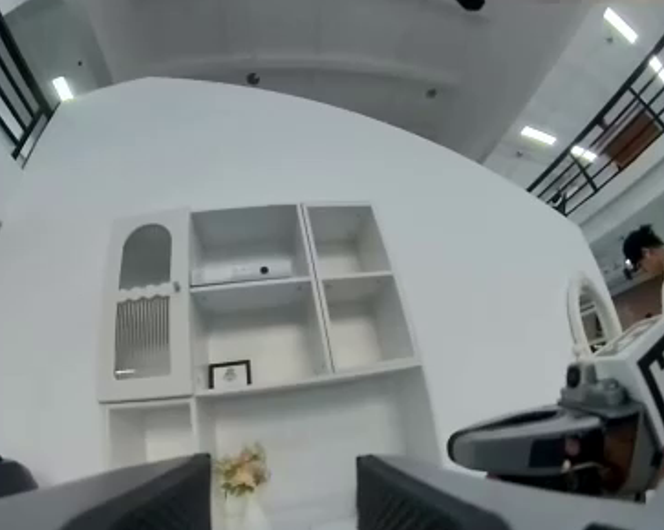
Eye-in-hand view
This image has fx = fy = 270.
(1) farther from camera: the cabinet door located at (145, 309) or the spot at (313, 360)?
Solution: spot at (313, 360)
(2) farther from camera: the spot at (94, 448) or the spot at (511, 145)?
Solution: spot at (511, 145)
(3) farther from camera: the spot at (355, 207) or the spot at (105, 435)?
Solution: spot at (355, 207)
(4) farther from camera: the spot at (178, 413) or the spot at (163, 390)?
Solution: spot at (178, 413)
(5) Calculate the distance from the spot at (511, 145) to the cabinet door located at (145, 309). [cm] Leave out the unit.
Solution: 608.1
